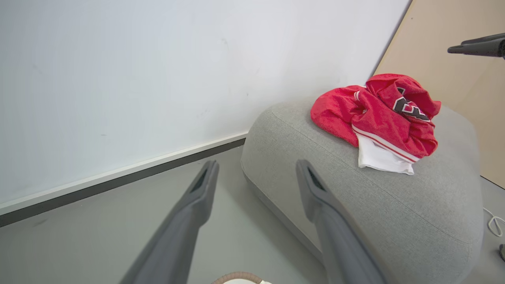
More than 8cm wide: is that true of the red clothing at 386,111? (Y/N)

Y.

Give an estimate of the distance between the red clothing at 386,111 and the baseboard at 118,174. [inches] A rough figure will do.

28in.

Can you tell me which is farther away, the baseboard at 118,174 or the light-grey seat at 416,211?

The baseboard.

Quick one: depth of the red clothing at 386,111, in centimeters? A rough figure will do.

39cm.

